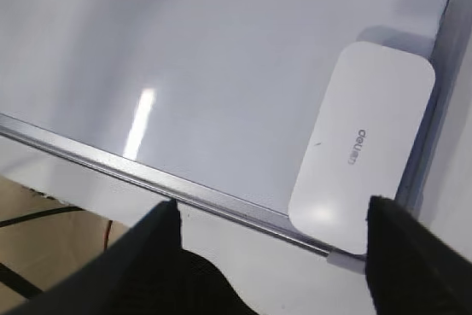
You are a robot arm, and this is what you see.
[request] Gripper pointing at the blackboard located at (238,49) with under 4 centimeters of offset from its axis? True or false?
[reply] true
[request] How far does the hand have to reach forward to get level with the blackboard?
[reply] about 21.8 centimeters
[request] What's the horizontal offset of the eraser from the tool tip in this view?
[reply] 5.9 centimeters right
